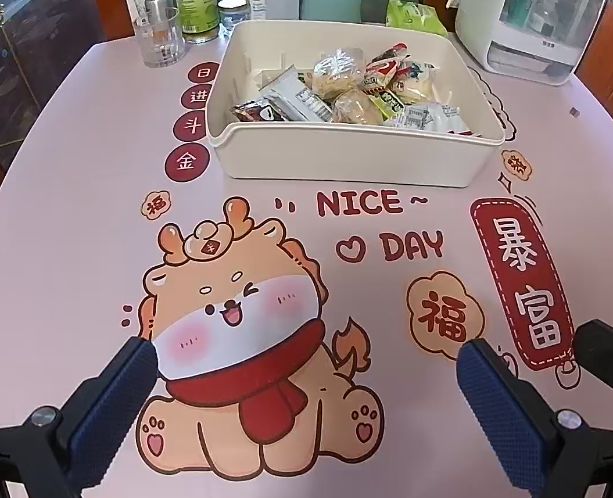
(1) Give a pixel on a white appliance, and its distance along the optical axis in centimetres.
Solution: (526, 9), 43.5 cm
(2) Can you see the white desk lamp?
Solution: no
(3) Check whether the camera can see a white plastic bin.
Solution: yes
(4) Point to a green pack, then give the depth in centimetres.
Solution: (415, 15), 51.2 cm
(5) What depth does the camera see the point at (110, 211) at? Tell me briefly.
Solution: 36.3 cm or so.
